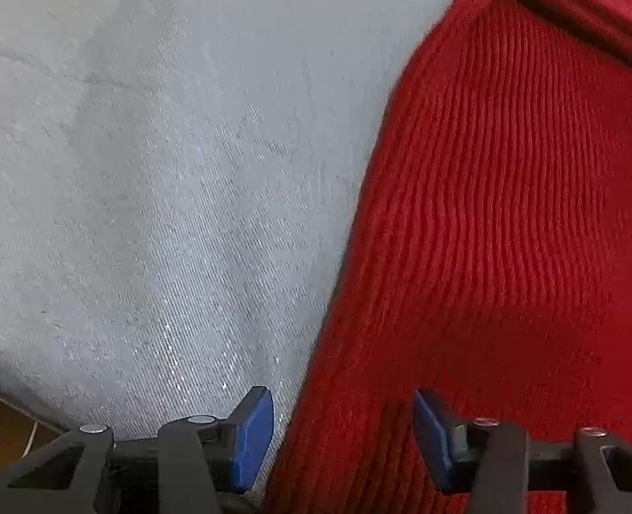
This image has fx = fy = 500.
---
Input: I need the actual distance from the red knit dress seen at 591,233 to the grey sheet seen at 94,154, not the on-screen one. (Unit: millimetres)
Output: approximately 251 mm
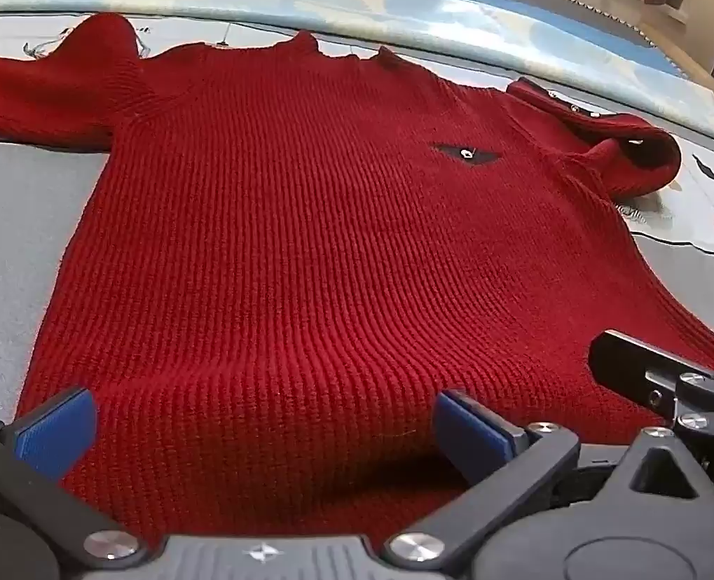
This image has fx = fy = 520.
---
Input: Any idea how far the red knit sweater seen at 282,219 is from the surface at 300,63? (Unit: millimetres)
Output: approximately 273 mm
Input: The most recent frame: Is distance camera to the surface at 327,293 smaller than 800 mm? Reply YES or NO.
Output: YES
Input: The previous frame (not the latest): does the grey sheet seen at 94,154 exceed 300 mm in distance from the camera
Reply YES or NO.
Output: NO
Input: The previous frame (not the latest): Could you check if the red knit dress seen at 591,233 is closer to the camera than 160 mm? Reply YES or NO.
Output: NO
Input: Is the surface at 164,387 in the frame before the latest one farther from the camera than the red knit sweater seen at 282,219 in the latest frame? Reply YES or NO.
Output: NO
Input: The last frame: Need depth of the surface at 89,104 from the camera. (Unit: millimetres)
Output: approximately 412 mm
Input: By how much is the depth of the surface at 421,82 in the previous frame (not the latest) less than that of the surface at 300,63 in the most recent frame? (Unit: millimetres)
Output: 307 mm
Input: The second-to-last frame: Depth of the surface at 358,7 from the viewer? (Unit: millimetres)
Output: approximately 276 mm
